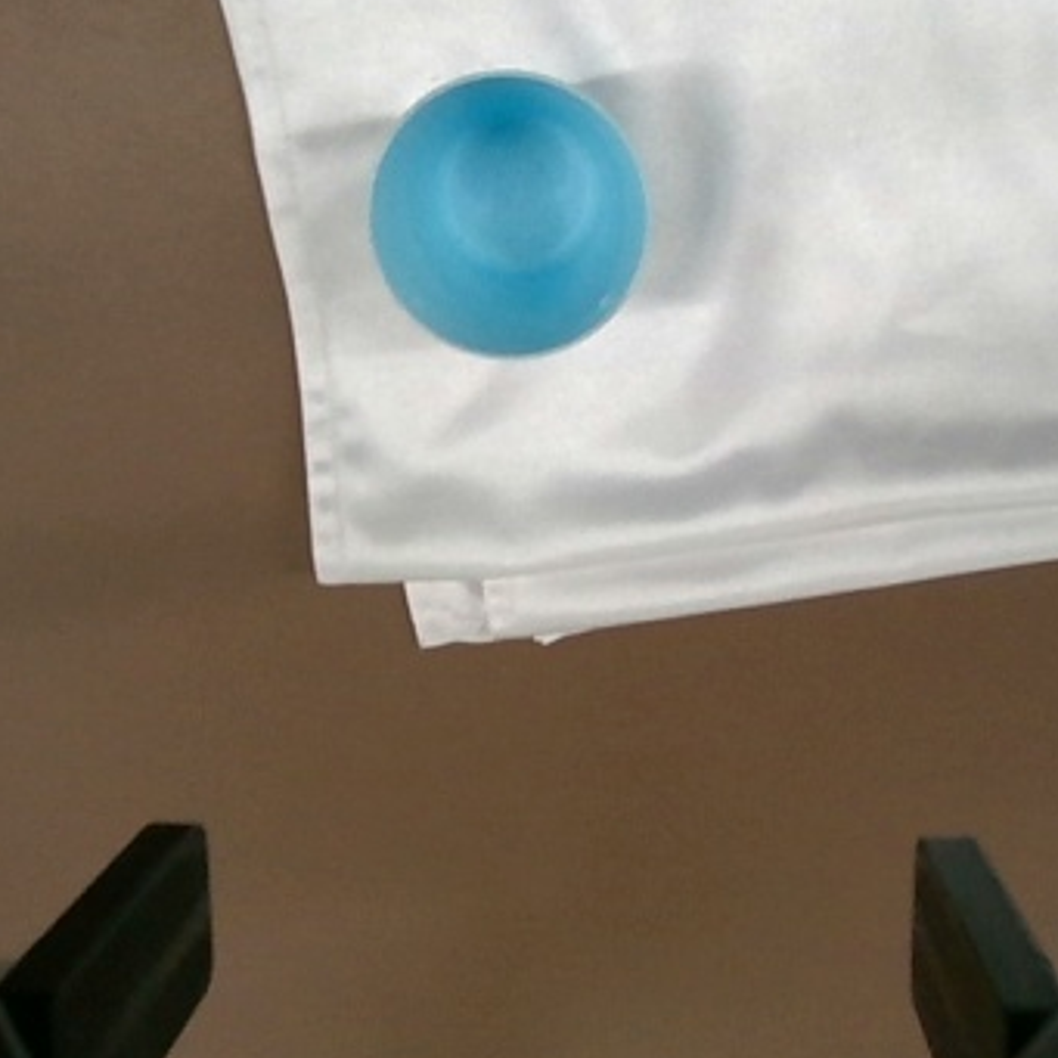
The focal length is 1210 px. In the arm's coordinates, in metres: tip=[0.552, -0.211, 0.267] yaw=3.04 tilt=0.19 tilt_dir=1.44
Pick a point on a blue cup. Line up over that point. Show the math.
Blue cup: pixel (510, 218)
Where the gripper would land: (611, 406)
Error right in the picture ~ -0.023 m
Error up in the picture ~ 0.073 m
Picture right, in the arm's axes = (cos(yaw), sin(yaw)) = (cos(3.04), sin(3.04)) = (-0.995, 0.101)
Picture up, in the arm's axes = (-sin(yaw), cos(yaw)) = (-0.101, -0.995)
Move = error right * picture right + error up * picture up = -0.023 * (-0.995, 0.101) + 0.073 * (-0.101, -0.995) = (0.016, -0.075) m
New position = tip + move = (0.552, -0.211) + (0.016, -0.075) = (0.568, -0.286) m
Distance to move = sqrt(0.016**2 + (-0.075)**2) = 0.077 m
Already lined up (within 0.02 m)? 0.077 >= 0.02, so no
